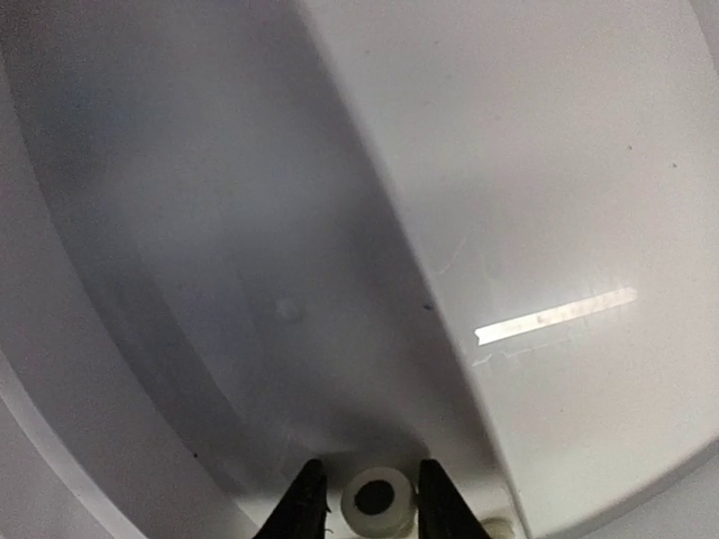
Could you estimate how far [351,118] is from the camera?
0.069 metres

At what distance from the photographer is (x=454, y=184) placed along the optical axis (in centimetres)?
7.3

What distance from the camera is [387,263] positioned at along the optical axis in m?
0.078

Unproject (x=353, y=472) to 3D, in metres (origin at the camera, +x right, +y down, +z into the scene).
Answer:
(-0.005, 0.052, 0.094)

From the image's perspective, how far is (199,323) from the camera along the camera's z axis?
82 mm

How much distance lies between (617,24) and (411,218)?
0.228 ft

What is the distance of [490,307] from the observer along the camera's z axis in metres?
0.080

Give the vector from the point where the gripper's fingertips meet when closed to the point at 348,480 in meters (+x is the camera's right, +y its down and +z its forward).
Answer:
(-0.007, 0.002, 0.001)

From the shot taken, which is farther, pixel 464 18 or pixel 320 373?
pixel 320 373

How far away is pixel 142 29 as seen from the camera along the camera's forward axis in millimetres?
62

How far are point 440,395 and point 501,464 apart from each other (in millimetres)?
32

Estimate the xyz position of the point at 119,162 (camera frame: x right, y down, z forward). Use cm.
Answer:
(-5.7, -2.7, 7.1)

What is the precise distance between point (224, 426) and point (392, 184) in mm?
74

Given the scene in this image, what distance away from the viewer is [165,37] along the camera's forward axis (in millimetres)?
63

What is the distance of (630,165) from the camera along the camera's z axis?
0.071 m

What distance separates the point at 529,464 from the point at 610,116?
0.094 meters

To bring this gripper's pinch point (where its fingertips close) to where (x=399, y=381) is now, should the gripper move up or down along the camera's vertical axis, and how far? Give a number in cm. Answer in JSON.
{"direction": "up", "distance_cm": 3.0}

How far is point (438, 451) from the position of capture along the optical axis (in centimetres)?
9.2

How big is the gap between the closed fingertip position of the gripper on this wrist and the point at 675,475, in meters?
0.120

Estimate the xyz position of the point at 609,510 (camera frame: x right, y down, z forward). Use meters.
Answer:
(0.089, 0.086, 0.104)

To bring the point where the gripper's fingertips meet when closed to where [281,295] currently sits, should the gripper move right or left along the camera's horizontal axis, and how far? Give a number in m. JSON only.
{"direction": "left", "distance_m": 0.020}

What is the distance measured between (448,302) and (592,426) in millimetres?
61

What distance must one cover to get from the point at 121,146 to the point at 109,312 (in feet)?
0.136
